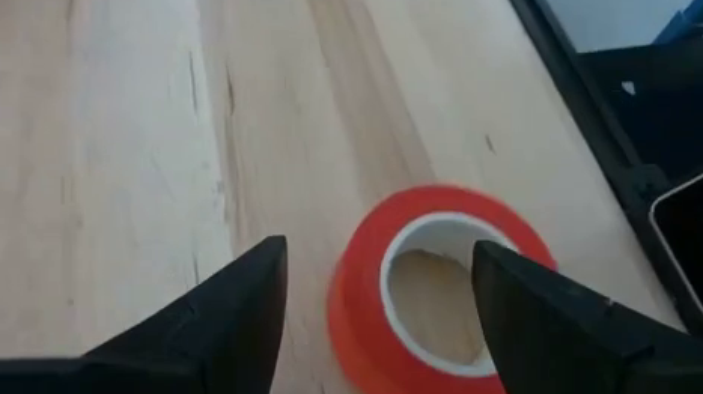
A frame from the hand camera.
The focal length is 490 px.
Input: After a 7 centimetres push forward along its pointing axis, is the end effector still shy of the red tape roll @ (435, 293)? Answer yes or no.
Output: No.
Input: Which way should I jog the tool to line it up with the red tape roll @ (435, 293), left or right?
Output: right
